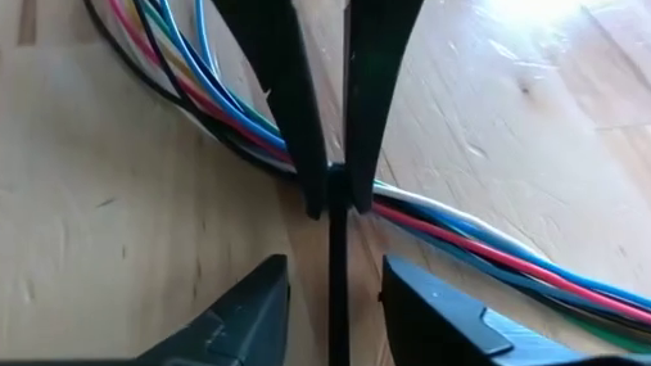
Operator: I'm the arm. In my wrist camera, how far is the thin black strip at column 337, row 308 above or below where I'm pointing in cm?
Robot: 0.8 down
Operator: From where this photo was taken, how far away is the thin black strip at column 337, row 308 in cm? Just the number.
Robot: 11.0
